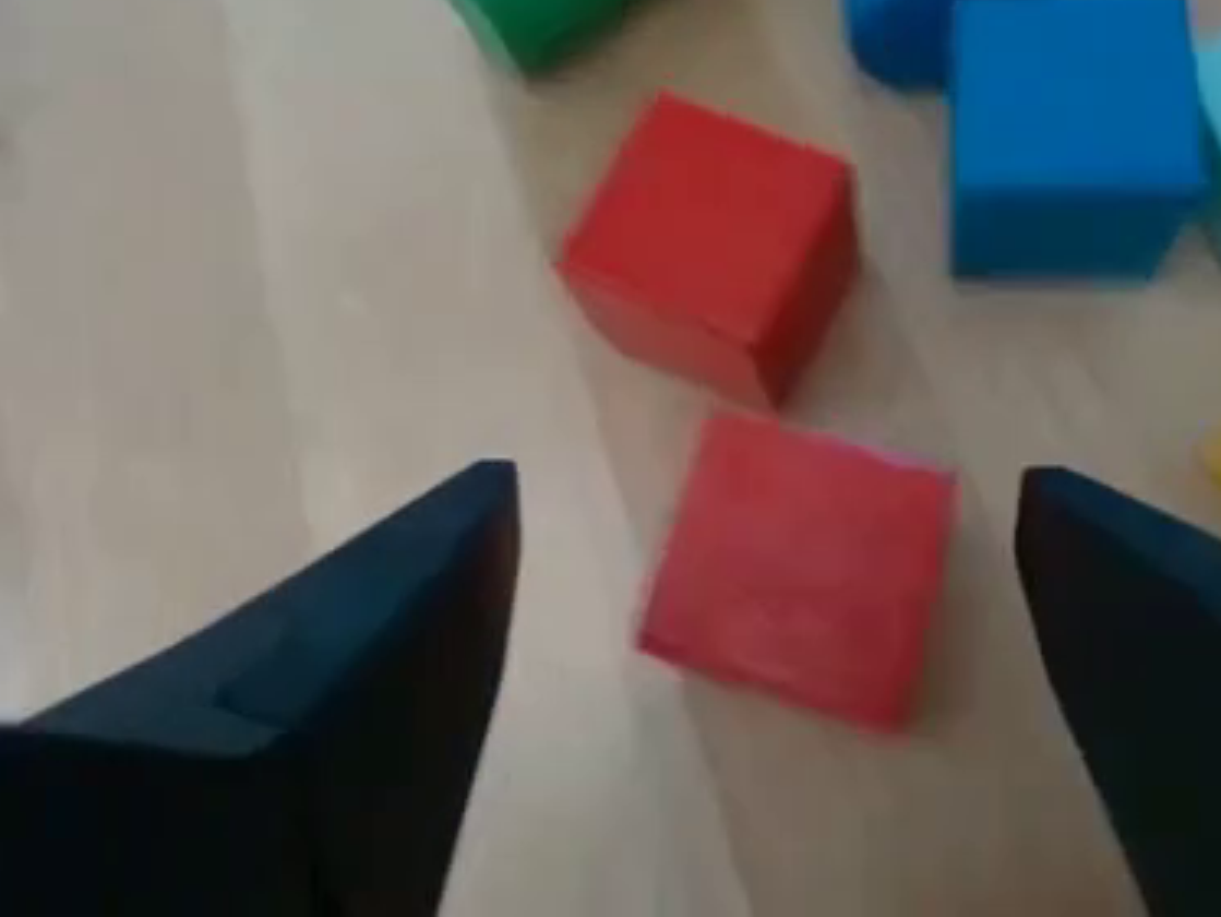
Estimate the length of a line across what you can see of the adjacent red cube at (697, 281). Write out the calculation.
Real span ≈ 3.6 cm
Opposite edges: (656, 364), (772, 133)
Apparent span = √((772 - 656)² + (364 - 133)²) = 258 px
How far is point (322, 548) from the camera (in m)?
0.161
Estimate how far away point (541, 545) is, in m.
0.154
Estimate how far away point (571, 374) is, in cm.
16.4
